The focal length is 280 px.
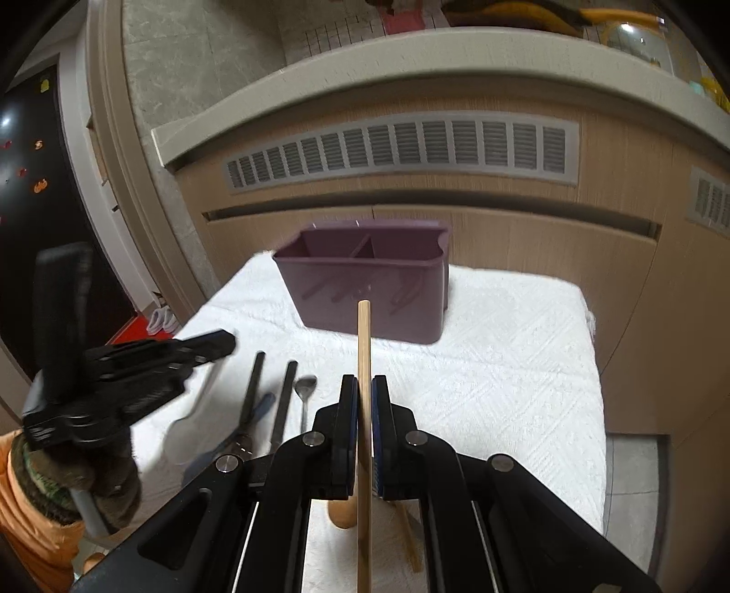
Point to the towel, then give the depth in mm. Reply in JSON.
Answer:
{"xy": [502, 365], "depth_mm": 257}

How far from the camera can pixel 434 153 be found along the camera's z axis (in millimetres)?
310

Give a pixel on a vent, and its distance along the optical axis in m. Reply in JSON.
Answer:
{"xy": [402, 151], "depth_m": 0.325}

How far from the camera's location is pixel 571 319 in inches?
10.84

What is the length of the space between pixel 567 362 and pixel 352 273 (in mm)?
245

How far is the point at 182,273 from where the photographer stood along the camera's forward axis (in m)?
0.602

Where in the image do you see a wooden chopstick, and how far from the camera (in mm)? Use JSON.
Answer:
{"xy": [363, 346], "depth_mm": 134}

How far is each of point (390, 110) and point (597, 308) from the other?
41.4cm

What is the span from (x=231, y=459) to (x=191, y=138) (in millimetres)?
594

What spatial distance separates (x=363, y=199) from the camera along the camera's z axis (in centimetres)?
40.4

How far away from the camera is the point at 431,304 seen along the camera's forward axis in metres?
0.264

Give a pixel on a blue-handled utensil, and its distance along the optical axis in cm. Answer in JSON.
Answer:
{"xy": [263, 408], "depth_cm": 26.9}

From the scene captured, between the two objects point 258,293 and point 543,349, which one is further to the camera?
point 258,293

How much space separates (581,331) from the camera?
25.8 centimetres

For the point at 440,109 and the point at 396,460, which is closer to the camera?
the point at 396,460

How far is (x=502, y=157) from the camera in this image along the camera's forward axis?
10.81 inches

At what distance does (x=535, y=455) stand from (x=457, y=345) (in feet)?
0.476

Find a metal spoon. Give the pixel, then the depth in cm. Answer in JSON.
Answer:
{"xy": [304, 392], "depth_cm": 27.9}

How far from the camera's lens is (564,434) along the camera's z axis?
181 mm

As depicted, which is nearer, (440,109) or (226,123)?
(440,109)

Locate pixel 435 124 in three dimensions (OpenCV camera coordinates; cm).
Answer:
(8.9, -22.8, 28.3)

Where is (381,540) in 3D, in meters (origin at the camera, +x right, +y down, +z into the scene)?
(0.013, 0.171, 0.155)
